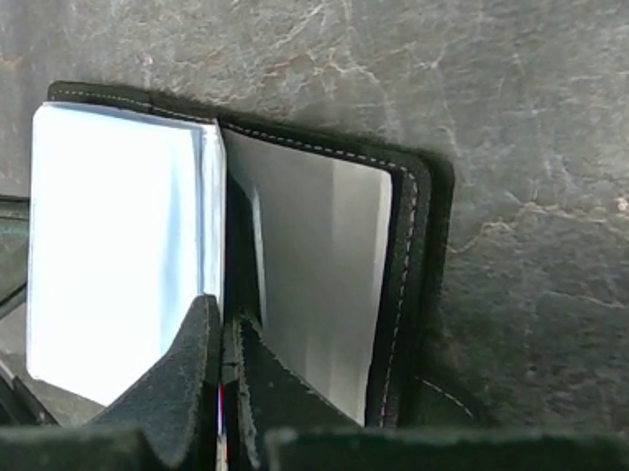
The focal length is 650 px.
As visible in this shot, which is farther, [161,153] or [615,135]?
[161,153]

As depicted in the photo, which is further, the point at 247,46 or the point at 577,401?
the point at 247,46

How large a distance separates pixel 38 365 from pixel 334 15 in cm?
14.9

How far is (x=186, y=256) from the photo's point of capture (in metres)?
0.178

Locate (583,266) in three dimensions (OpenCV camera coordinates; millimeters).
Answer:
(42, 5, 106)

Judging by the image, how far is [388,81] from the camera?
5.01 inches

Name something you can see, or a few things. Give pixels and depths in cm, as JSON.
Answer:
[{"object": "card holder", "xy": [406, 253], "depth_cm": 13.0}]

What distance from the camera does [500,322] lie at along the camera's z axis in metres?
0.119

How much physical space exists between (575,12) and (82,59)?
0.177 m

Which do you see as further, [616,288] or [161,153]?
[161,153]

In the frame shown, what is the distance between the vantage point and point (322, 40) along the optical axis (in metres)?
0.138

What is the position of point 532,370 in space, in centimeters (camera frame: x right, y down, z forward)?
(3.7, 2.3, 11.6)

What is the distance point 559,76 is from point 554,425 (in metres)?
0.058

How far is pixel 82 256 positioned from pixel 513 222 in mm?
135

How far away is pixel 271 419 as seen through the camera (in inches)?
3.22

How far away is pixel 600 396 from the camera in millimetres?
108

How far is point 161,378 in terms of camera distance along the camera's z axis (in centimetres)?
9.6

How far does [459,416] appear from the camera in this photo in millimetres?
129
